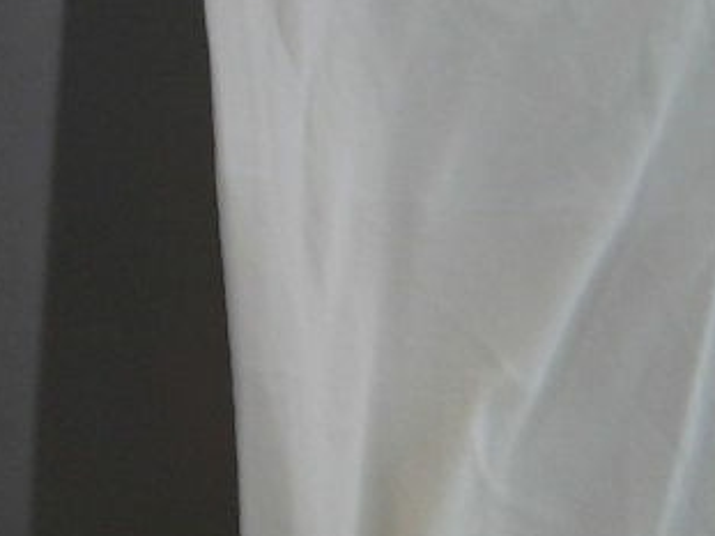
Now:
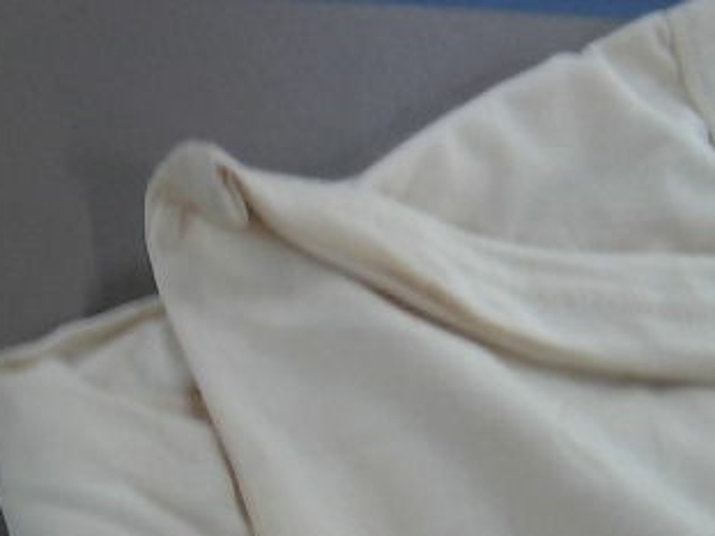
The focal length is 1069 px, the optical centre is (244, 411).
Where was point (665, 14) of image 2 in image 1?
out of view
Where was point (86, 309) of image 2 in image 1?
out of view
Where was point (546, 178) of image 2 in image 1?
out of view
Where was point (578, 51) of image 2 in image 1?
out of view
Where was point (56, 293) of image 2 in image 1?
out of view
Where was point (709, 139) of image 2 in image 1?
out of view
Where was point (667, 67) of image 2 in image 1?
out of view
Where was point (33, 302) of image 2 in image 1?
out of view
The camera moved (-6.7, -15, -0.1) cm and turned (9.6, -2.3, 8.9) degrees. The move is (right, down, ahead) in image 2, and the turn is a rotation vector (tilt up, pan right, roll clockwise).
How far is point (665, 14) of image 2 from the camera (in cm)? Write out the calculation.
Same point in image 1: out of view, so can't triangulate
Depth ≈ 27.6 cm
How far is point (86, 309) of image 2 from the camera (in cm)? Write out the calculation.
Same point in image 1: out of view, so can't triangulate
Depth ≈ 22.7 cm
